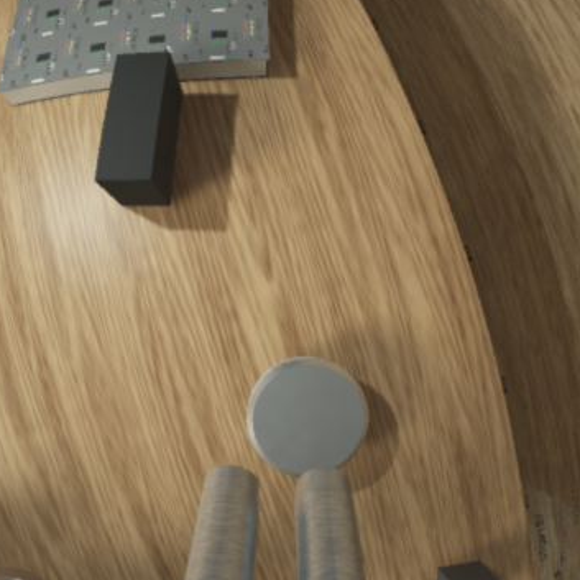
Query: How far to the left or right of where the gripper is pointing is the book at column 140, row 12, in metres? Digits only. Use signs: + is left.
Result: 0.121
Query: How would the gripper need to translate, in its own coordinates, for its tips to touch the block at column 140, row 130, in metres? Digits only. Positive means left and down and forward.
Result: 0.095, -0.084, 0.227
Query: camera to the can at column 306, row 416 distance pls
Measure in metres. Digits only.
Result: 0.305
Query: How far is the fingertip position from point column 64, row 107, in metres? Digits only.
Result: 0.379
Query: Is the can at column 306, row 416 to the gripper's left or to its right?
Result: right
